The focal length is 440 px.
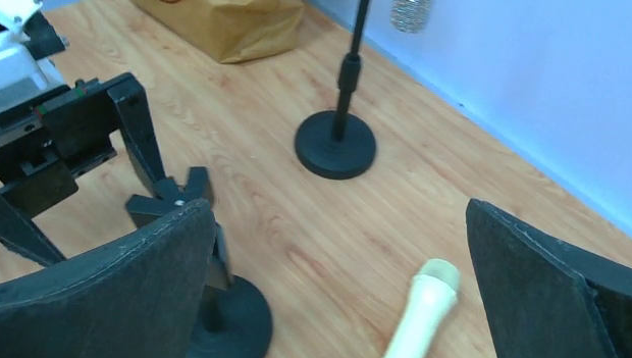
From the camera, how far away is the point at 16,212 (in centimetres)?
27.6

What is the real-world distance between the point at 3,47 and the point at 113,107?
84mm

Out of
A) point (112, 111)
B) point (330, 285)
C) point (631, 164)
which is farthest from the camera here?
point (631, 164)

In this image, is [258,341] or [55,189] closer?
[55,189]

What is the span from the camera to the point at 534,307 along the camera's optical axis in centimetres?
9.8

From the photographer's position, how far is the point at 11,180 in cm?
29.6

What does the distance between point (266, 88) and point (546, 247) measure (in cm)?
57.4

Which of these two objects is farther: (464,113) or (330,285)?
(464,113)

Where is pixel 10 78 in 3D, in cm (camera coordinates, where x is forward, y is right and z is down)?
(21.9, -14.8, -4.9)

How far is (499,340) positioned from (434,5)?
60.1cm

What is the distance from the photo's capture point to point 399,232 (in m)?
0.516

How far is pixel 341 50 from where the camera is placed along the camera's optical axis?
2.306 feet

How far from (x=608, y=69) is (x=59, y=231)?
0.642 metres

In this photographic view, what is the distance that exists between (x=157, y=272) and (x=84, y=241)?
16.59 inches

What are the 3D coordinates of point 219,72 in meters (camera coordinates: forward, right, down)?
(0.645, -0.140, -0.156)

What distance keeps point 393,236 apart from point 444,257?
0.063 meters

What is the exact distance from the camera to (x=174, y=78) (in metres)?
0.629

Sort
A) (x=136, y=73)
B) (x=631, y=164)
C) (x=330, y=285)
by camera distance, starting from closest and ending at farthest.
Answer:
(x=330, y=285) → (x=631, y=164) → (x=136, y=73)

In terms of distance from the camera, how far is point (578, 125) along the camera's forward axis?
0.551m

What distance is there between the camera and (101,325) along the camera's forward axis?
0.085m

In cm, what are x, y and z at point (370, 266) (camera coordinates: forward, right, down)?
(48.6, 6.1, 9.7)

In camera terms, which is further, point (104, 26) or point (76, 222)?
point (104, 26)

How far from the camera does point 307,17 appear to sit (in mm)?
747
